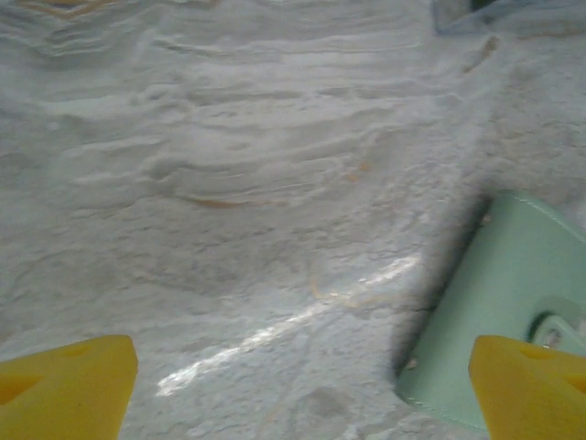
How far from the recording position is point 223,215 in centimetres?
13.9

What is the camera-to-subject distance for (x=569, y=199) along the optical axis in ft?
0.613

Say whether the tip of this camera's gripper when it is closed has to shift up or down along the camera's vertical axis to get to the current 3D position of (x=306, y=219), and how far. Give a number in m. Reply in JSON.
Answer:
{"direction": "up", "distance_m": 0.035}

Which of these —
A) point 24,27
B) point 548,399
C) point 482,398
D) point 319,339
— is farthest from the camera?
point 319,339

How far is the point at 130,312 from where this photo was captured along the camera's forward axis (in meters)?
0.134

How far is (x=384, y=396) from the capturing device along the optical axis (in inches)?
6.63

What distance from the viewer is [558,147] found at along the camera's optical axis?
181 millimetres

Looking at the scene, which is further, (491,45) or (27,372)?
(491,45)

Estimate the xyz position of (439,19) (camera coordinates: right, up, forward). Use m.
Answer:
(0.062, 0.087, 0.155)

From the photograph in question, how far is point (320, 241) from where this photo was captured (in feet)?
0.496

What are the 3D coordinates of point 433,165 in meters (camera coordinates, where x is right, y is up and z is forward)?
(0.062, 0.025, 0.162)

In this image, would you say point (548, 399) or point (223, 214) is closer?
point (548, 399)

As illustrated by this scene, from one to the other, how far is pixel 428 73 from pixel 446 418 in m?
0.150

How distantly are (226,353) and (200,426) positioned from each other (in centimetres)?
3.2

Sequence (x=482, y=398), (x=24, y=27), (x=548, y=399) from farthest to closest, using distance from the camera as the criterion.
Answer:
(x=24, y=27), (x=482, y=398), (x=548, y=399)

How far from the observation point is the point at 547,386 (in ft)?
0.215

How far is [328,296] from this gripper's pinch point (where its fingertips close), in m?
0.063

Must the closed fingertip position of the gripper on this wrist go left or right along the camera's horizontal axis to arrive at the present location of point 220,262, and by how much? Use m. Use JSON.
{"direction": "left", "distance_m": 0.032}

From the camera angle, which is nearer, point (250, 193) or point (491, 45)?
point (250, 193)

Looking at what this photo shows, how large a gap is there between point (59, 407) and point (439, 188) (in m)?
0.155

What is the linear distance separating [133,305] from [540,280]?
17.2cm

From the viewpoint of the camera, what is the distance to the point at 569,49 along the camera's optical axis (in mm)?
176

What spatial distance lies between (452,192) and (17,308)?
180 mm

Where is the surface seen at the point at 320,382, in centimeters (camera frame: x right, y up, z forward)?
(1.0, -7.2, 15.9)

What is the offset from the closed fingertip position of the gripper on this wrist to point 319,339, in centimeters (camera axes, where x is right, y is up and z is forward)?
(0.8, -1.7, 6.3)

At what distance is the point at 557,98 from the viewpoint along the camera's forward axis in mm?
177
